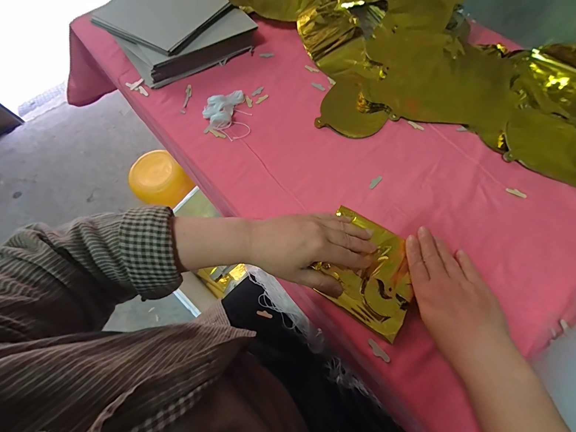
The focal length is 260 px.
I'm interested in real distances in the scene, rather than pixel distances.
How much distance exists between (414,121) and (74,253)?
48.5cm

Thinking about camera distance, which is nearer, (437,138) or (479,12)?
(437,138)

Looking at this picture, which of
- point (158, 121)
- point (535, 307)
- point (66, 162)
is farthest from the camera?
point (66, 162)

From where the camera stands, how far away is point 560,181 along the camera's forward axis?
0.374m

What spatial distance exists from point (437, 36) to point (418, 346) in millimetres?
498

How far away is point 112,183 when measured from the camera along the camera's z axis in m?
1.375

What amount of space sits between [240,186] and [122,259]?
165 millimetres

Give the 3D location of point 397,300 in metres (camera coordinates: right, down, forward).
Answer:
(0.124, 0.096, 0.294)

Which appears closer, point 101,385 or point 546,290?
point 101,385

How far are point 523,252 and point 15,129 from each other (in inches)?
83.39

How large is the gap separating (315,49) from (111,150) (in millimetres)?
1319

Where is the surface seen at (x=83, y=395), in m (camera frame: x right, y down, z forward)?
(-0.124, 0.108, 0.157)

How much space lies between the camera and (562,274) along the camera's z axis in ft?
1.052

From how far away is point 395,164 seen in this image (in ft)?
1.285

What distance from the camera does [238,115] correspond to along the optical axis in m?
0.419

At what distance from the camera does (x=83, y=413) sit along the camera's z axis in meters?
0.154

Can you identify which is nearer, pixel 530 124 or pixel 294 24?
pixel 530 124

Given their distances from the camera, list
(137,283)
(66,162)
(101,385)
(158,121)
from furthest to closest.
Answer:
(66,162) > (158,121) > (137,283) > (101,385)

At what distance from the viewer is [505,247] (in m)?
0.338

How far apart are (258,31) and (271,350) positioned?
57.4cm

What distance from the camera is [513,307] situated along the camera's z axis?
1.006ft

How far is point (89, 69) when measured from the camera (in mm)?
566

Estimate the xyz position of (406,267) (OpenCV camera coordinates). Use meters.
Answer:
(0.146, 0.064, 0.321)
